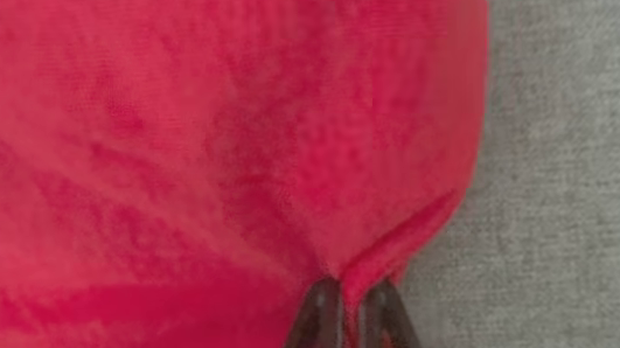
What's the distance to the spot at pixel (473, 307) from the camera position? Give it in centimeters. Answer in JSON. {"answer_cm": 9.6}
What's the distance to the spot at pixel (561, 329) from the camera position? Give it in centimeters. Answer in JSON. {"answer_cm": 9.2}
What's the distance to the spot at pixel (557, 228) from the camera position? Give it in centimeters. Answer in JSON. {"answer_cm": 9.3}
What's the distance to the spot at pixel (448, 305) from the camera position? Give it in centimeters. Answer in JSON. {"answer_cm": 9.7}
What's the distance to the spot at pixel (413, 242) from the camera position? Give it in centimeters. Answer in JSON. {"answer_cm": 9.5}
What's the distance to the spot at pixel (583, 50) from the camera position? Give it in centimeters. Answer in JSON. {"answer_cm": 9.4}
